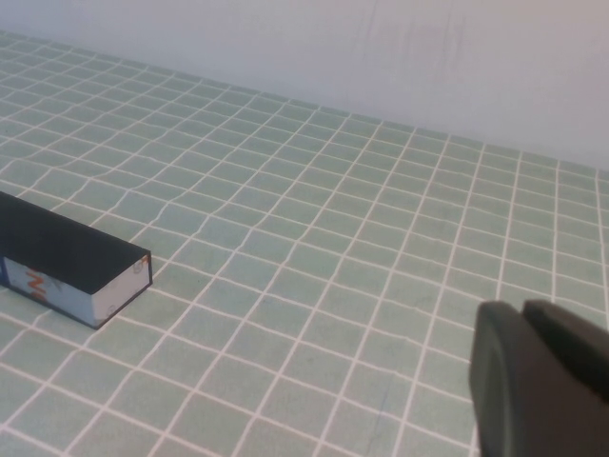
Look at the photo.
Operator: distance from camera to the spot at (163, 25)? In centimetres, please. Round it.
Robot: 90 centimetres.
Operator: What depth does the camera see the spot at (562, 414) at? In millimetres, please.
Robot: 66 millimetres.
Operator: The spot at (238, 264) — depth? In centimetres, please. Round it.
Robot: 56 centimetres.
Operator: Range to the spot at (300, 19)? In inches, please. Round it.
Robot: 32 inches.
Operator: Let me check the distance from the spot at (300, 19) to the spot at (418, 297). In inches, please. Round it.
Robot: 18 inches.
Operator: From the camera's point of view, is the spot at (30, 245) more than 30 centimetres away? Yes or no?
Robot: Yes.
